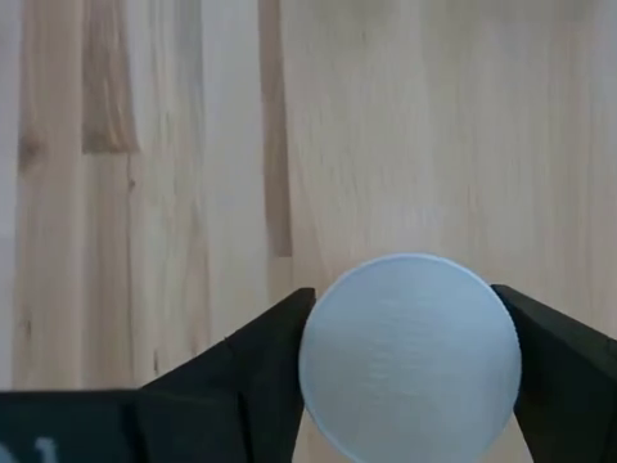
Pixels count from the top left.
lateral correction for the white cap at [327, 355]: left
